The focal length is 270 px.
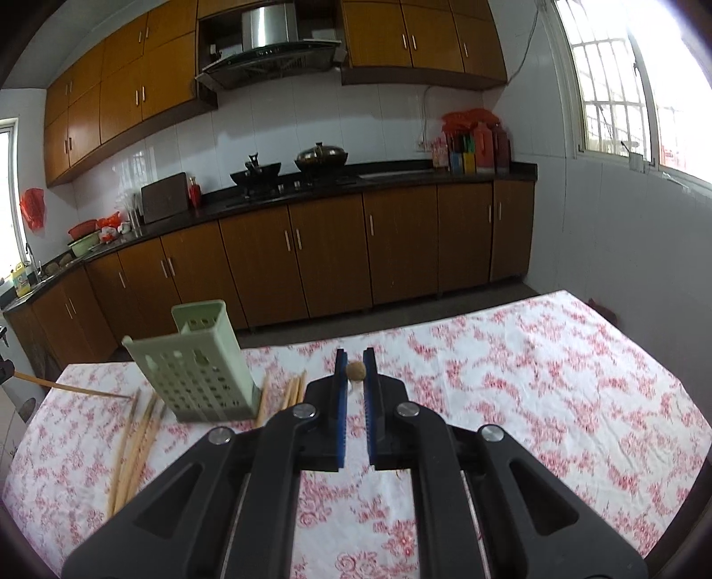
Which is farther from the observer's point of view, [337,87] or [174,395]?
[337,87]

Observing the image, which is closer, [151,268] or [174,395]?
[174,395]

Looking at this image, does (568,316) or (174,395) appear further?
(568,316)

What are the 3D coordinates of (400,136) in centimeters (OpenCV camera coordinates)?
(32.5, -109.5, 171.6)

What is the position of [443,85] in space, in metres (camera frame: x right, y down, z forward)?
(0.660, -1.523, 1.536)

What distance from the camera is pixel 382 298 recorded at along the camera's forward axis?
5.266 feet

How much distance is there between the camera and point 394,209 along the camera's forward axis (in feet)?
4.514

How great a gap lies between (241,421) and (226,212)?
1.207m

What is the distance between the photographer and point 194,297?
54.89 inches

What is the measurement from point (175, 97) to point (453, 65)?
5.596 feet

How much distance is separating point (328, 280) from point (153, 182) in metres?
1.525

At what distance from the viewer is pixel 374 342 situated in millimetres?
424

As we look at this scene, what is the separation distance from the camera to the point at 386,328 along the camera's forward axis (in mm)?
1501

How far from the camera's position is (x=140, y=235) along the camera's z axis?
4.070ft

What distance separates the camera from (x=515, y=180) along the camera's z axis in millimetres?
1383

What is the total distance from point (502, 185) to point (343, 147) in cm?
107.3

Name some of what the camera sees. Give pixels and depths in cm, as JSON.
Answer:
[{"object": "holder", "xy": [196, 370], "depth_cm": 25.3}]

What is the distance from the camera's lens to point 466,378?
0.329 metres
